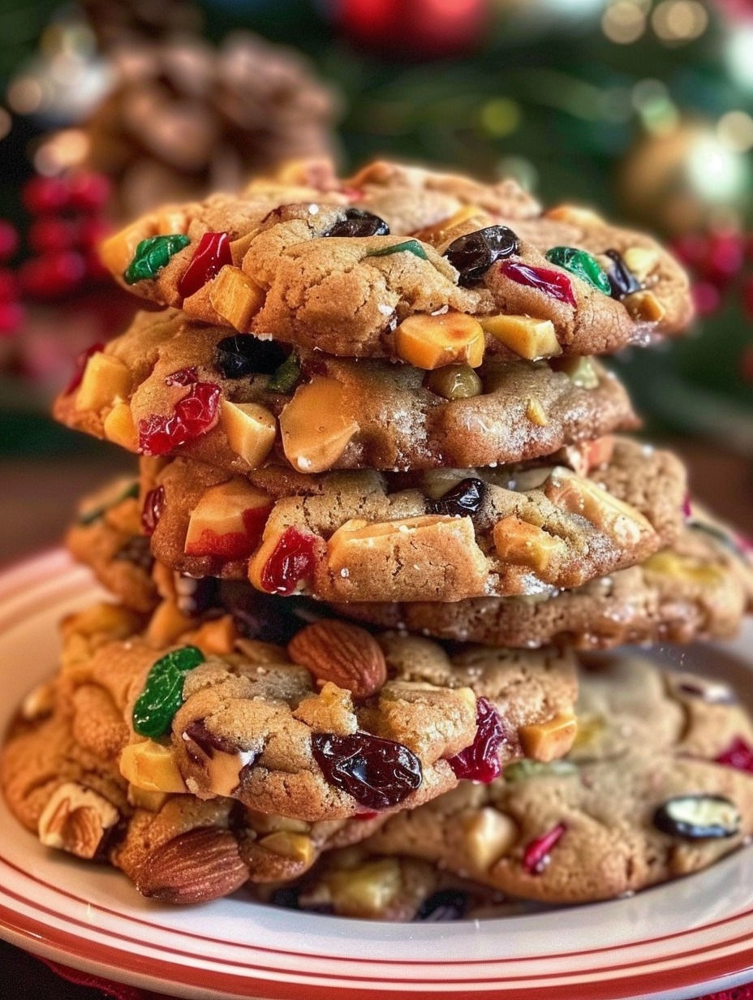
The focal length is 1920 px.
Could you tell me the width of the dark glossy dried fruit at (368, 768)?
Answer: 0.4 inches
Is the breadth of the chopped nut piece at (317, 425) smaller than 1 inch?
A. Yes B. No
Answer: A
How big is the fruitcake cookie at (403, 276) along its longest side?
A. 0.5 inches B. 1.0 inches C. 3.7 inches D. 1.9 inches
Answer: C
How far is the whole almond at (193, 868) away from the fruitcake cookie at (403, 276)?
A. 6.1 inches B. 9.5 inches C. 14.6 inches D. 4.0 inches
Answer: D
